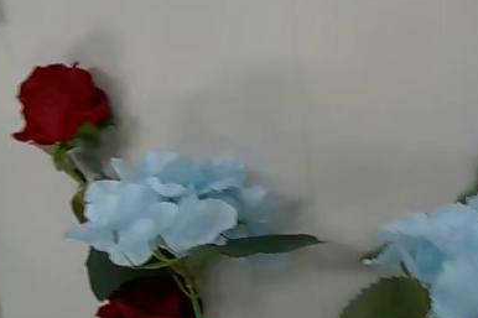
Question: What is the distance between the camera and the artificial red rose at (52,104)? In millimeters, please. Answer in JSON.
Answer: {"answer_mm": 414}

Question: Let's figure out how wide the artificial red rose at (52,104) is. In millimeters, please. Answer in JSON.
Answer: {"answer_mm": 79}

